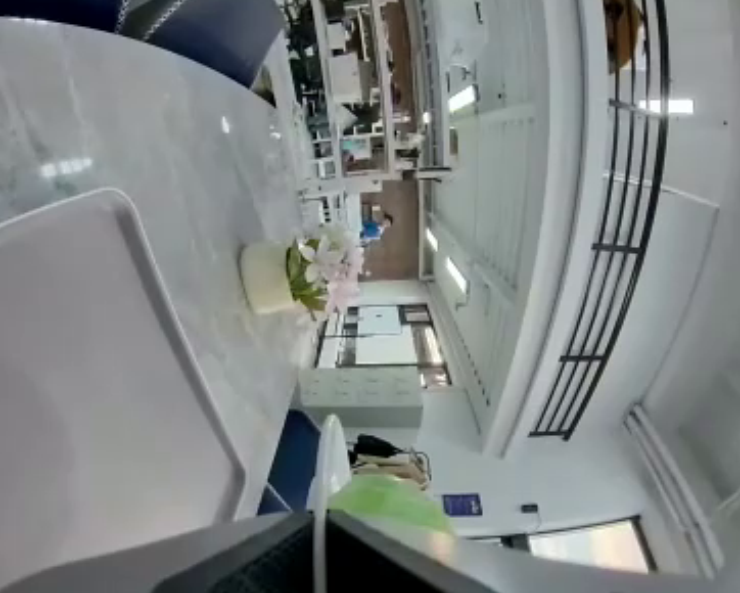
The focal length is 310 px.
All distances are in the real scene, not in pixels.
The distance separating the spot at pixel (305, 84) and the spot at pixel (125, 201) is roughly 4.15 m.
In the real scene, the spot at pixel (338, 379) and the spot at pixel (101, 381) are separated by 4.52 m, point to point.
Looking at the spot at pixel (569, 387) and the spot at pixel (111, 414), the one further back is the spot at pixel (569, 387).
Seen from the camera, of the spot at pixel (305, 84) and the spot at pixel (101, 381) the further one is the spot at pixel (305, 84).
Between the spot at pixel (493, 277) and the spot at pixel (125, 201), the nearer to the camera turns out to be the spot at pixel (125, 201).
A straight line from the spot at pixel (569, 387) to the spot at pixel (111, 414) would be 4.43 m long.
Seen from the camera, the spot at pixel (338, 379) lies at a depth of 4.53 m.
